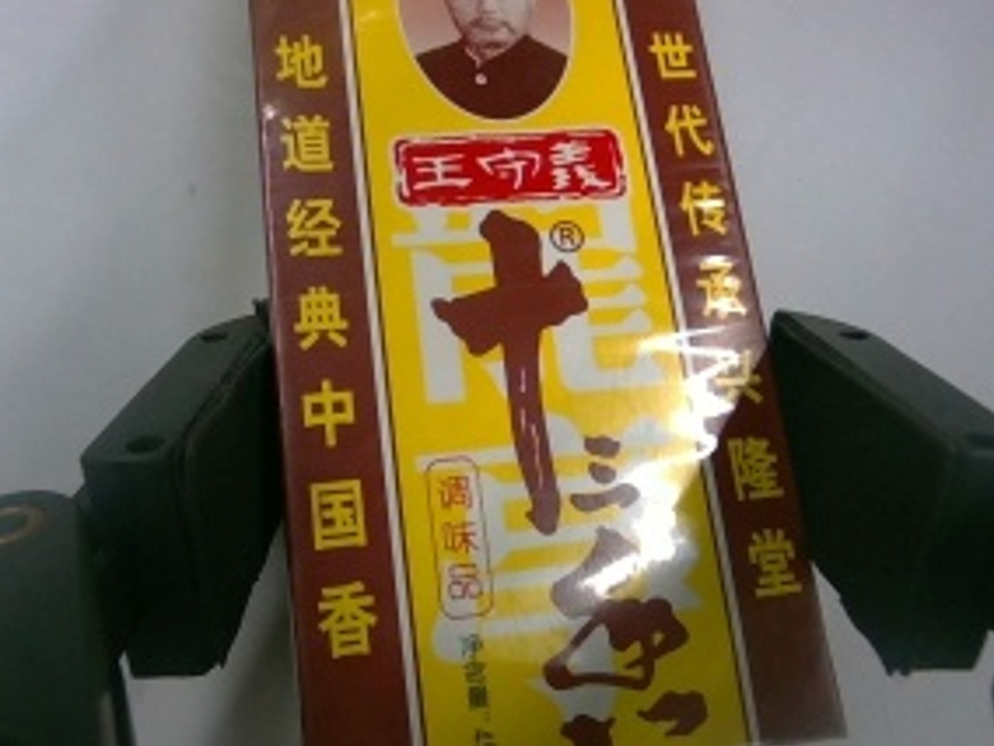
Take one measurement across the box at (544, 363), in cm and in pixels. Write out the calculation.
Real size ≈ 5.3 cm
Edge pixels: (284, 403), (762, 330)
Size in pixels = √((762 - 284)² + (403 - 330)²) = 484 px
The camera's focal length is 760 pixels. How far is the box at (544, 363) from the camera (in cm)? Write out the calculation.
Depth = focal length · real size / size in pixels = 760 · 5.3 / 484 = 8.3 cm
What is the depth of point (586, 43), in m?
0.095
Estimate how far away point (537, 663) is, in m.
0.075
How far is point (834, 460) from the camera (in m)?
0.079
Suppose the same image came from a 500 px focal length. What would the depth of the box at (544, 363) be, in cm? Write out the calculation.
Depth = focal length · real size / size in pixels = 500 · 5.3 / 484 = 5.5 cm
